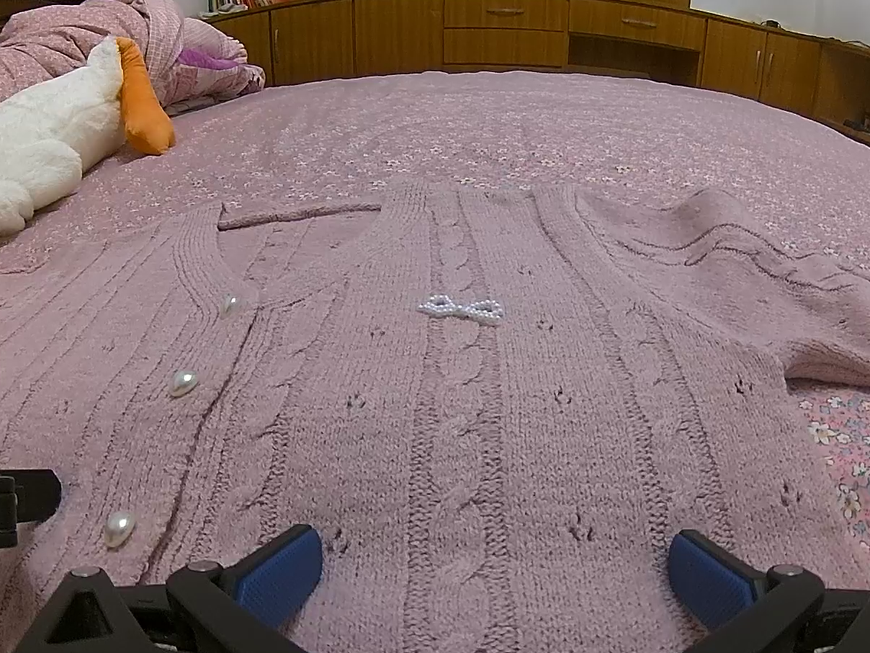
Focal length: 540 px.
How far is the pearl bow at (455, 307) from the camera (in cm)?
23.4
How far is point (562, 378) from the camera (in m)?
0.186
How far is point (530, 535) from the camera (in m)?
0.141
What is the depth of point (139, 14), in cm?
74.3
